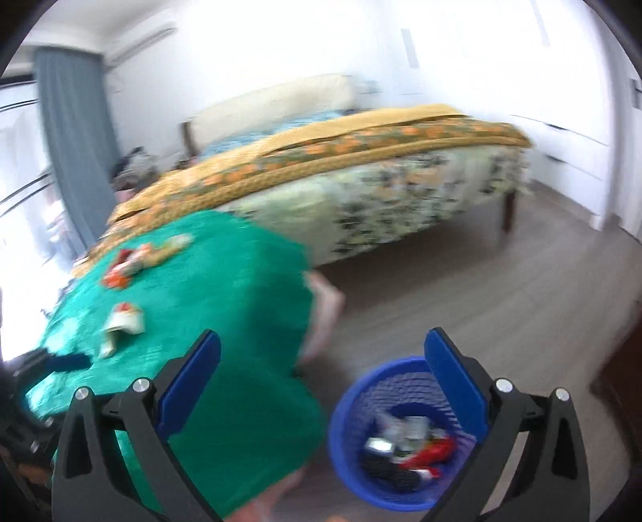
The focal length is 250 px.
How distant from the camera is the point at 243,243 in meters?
0.364

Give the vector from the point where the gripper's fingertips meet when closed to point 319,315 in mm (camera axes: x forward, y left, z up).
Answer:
(277, 4, -47)

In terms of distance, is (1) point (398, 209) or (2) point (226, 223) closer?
(2) point (226, 223)

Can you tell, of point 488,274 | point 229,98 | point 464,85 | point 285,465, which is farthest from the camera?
point 229,98

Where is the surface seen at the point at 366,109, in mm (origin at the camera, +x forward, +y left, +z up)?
(2298, -501, 1723)

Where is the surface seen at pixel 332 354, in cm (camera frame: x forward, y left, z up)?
(71.3, -3.3, -27.1)

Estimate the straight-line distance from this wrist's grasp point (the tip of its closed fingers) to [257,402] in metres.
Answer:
0.156

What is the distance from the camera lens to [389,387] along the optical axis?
414mm

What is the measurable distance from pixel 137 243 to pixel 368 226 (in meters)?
0.657

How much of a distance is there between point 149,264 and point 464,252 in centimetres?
106.5

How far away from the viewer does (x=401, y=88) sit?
2185 mm

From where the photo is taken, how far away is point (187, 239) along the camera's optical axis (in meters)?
0.404

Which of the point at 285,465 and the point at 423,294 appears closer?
the point at 285,465

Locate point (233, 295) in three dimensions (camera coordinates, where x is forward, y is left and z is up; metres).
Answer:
(0.265, 0.099, -0.034)

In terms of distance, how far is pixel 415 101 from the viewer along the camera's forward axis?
81.72 inches

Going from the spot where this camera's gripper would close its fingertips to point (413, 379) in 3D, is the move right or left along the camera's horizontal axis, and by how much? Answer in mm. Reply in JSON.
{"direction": "right", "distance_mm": 172}

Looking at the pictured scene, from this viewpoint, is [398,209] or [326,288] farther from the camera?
[398,209]

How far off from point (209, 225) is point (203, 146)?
6.918 feet

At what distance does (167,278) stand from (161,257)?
78 mm

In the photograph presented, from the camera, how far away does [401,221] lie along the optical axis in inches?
28.59

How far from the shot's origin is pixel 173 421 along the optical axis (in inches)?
2.38

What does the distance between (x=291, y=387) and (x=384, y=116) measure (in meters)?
1.185

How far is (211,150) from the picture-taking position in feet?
6.072

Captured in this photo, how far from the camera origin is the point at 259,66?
1.842 meters

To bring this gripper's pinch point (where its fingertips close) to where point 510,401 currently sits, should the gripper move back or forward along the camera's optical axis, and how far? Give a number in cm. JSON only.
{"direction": "back", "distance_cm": 7.7}

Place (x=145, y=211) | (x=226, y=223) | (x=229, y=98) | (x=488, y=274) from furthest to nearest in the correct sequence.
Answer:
1. (x=229, y=98)
2. (x=488, y=274)
3. (x=145, y=211)
4. (x=226, y=223)

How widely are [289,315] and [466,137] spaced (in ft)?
2.567
